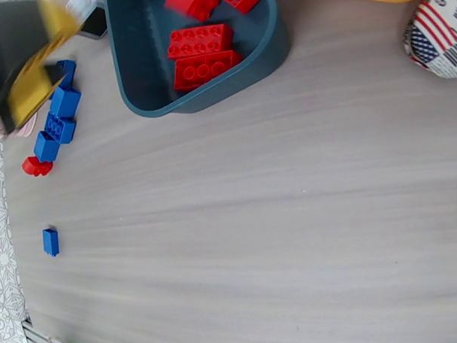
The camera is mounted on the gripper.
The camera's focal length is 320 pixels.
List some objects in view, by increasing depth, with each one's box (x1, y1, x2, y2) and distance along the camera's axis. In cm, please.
1. red toy brick: [168, 23, 233, 59], 26.1 cm
2. red toy brick: [174, 50, 241, 90], 27.5 cm
3. blue toy brick: [44, 113, 76, 144], 39.0 cm
4. blue toy brick: [34, 131, 60, 162], 40.8 cm
5. red toy brick: [22, 156, 53, 177], 41.0 cm
6. blue toy brick: [42, 228, 59, 256], 44.9 cm

